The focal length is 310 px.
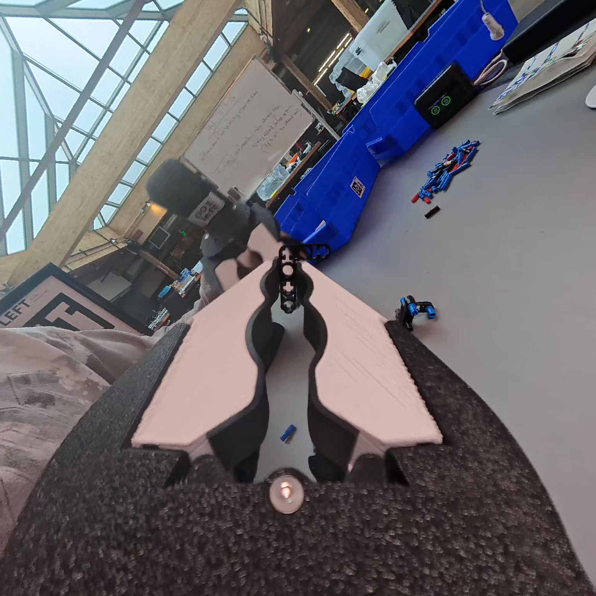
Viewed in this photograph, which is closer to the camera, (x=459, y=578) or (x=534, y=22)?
(x=459, y=578)

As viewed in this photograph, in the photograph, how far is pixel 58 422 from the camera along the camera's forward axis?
0.951 ft

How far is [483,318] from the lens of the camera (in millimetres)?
197

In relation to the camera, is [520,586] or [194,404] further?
[194,404]

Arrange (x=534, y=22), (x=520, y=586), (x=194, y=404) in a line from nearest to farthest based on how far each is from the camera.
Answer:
(x=520, y=586)
(x=194, y=404)
(x=534, y=22)

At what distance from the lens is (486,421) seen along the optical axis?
69mm

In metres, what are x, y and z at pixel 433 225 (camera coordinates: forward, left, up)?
(0.324, -0.137, 0.075)

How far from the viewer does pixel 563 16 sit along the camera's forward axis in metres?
0.378

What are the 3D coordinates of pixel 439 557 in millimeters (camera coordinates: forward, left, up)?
(46, -20, -37)

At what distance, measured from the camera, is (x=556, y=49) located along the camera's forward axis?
13.35 inches

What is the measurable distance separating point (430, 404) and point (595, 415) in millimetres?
102

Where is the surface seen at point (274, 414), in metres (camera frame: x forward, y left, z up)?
(0.331, 0.027, -0.122)

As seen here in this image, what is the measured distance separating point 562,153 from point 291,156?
3.584m

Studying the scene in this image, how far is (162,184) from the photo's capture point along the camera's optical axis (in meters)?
0.277

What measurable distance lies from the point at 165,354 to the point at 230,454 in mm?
31

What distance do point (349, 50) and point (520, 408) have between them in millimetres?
5078

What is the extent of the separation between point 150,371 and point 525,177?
0.305m

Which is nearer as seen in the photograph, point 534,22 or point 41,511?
point 41,511

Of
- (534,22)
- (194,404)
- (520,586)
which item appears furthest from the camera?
(534,22)

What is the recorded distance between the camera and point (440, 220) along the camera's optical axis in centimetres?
31.9

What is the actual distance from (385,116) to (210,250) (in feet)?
1.376

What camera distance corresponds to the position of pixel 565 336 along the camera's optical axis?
0.500 feet

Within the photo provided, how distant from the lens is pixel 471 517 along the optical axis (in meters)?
0.054
